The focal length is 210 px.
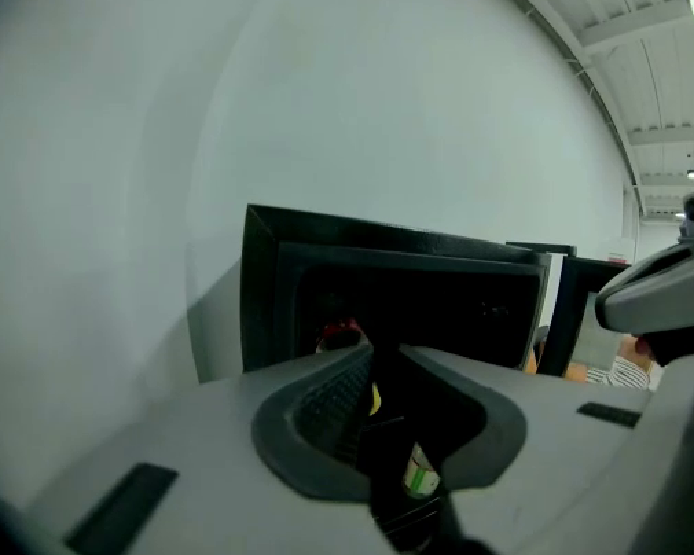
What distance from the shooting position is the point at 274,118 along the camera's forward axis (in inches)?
15.09

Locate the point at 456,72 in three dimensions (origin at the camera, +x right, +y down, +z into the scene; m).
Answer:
(0.353, -0.701, 0.434)

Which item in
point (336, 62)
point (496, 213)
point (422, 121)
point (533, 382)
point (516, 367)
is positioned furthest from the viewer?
point (496, 213)

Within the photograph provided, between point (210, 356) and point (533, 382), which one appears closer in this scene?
point (533, 382)

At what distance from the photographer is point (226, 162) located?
0.385 m

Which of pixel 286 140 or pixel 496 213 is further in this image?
pixel 496 213

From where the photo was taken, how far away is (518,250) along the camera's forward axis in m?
0.194

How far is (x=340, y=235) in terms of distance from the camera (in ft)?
0.450

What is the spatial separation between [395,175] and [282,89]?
1.156 ft

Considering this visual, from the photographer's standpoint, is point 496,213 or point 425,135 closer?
point 425,135

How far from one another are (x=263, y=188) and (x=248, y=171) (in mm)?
52

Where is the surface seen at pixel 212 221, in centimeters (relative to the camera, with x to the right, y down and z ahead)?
(-29.5, -11.0, 41.1)

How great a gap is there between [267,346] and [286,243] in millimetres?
71

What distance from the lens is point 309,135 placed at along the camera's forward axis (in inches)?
16.25

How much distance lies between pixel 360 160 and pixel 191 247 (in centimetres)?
43.0

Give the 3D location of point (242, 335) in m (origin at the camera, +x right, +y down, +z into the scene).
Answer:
(-0.070, 0.040, 0.136)

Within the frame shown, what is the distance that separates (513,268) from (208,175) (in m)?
0.565

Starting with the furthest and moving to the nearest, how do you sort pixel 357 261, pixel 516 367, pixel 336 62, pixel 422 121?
pixel 422 121
pixel 336 62
pixel 516 367
pixel 357 261

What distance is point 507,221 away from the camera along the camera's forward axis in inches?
24.19

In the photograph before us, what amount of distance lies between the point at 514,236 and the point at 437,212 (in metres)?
0.409

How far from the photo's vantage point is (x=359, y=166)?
45.9cm

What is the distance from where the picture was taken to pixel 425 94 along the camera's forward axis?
0.439m

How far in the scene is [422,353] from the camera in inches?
3.64
